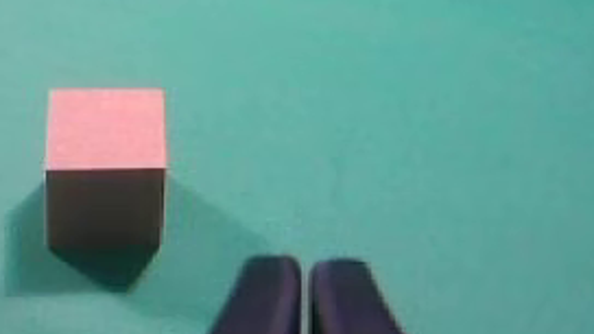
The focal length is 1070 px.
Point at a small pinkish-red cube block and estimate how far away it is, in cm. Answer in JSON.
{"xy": [105, 149], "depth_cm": 26.2}
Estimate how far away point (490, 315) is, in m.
0.274
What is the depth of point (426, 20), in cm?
35.9
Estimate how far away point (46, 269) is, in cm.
27.3
